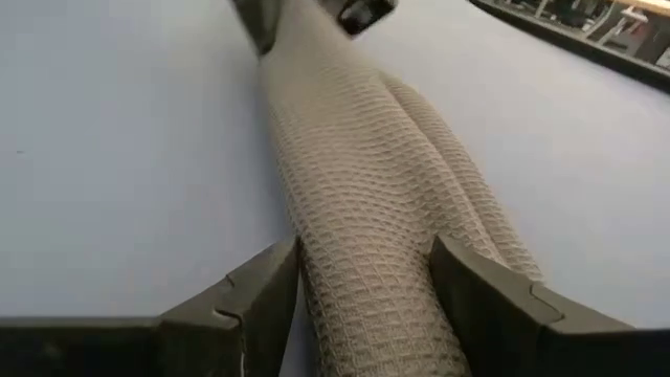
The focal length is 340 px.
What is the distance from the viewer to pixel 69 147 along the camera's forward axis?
0.132 m

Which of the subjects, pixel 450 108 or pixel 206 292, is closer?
pixel 206 292

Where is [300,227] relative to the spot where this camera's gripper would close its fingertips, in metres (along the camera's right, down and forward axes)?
(-0.022, -0.006, 0.003)

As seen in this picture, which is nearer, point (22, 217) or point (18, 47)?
point (22, 217)

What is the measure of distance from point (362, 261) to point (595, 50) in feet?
1.493

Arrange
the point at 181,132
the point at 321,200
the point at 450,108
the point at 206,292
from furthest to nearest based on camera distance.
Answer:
1. the point at 450,108
2. the point at 181,132
3. the point at 321,200
4. the point at 206,292

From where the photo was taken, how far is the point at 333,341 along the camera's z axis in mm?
91

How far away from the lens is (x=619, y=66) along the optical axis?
1.231 ft

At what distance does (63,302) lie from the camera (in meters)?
0.090

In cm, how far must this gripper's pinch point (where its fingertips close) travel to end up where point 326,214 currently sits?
1.8

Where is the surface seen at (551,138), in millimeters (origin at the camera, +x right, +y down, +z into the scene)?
(140, -34, 219)

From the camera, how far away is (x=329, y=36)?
188 millimetres

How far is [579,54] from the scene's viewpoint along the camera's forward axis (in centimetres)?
39.7

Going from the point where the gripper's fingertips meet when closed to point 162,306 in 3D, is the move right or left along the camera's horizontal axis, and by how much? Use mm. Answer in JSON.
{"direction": "left", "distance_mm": 59}

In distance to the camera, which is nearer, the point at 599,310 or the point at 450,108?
the point at 599,310

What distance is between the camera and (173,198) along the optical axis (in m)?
0.123

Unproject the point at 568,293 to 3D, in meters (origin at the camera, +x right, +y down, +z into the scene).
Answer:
(0.086, 0.038, 0.124)

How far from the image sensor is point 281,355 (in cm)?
8.5

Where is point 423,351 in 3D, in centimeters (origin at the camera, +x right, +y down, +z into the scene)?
(2.2, 4.1, 8.7)

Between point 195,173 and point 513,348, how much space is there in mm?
120

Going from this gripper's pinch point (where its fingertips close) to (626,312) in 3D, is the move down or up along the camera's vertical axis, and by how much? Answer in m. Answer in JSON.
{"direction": "down", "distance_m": 0.026}

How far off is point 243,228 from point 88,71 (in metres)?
0.133

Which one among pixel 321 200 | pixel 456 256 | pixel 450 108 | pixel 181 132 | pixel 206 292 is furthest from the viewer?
pixel 450 108

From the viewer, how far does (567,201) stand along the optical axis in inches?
6.63

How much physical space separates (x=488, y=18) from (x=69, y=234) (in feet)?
1.669

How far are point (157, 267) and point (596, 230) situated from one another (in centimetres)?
18.2

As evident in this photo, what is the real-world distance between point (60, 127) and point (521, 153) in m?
0.231
